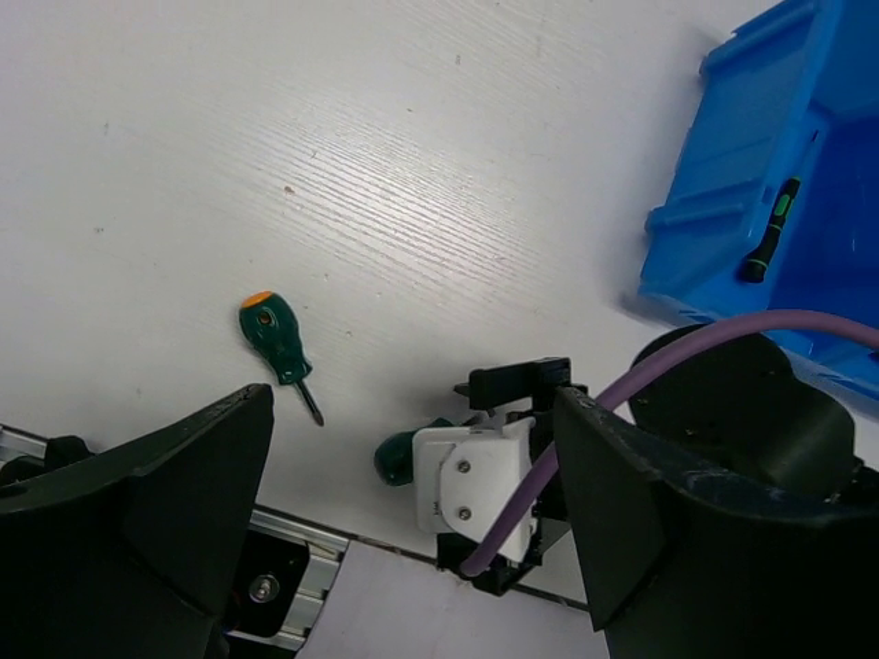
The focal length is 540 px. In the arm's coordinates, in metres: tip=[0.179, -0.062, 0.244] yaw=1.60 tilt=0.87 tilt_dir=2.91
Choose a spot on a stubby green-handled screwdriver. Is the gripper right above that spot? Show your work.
Stubby green-handled screwdriver: pixel (269, 326)
Going straight down, the gripper lands at: (324, 341)
Error right in the picture: about -0.037 m
Error up in the picture: about 0.012 m
Picture right, in the arm's axes = (cos(yaw), sin(yaw)) = (cos(1.60), sin(1.60)) = (-0.029, 1.000)
Picture up, in the arm's axes = (-sin(yaw), cos(yaw)) = (-1.000, -0.029)
Move = error right * picture right + error up * picture up = -0.037 * (-0.029, 1.000) + 0.012 * (-1.000, -0.029) = (-0.011, -0.037) m
New position = tip + move = (0.179, -0.062) + (-0.011, -0.037) = (0.168, -0.099) m
Distance to move = sqrt((-0.011)^2 + (-0.037)^2) = 0.039 m
Lined up (within 0.02 m)? 0.039 >= 0.02, so no
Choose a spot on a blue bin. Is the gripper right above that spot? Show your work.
Blue bin: pixel (789, 109)
Going straight down, the gripper lands at: (324, 341)
Error right in the picture: about 0.271 m
Error up in the picture: about 0.146 m
Picture right, in the arm's axes = (cos(yaw), sin(yaw)) = (cos(1.60), sin(1.60)) = (-0.029, 1.000)
Picture up, in the arm's axes = (-sin(yaw), cos(yaw)) = (-1.000, -0.029)
Move = error right * picture right + error up * picture up = 0.271 * (-0.029, 1.000) + 0.146 * (-1.000, -0.029) = (-0.154, 0.267) m
New position = tip + move = (0.179, -0.062) + (-0.154, 0.267) = (0.025, 0.205) m
Distance to move = sqrt((-0.154)^2 + 0.267^2) = 0.308 m
Lined up (within 0.02 m)? 0.308 >= 0.02, so no
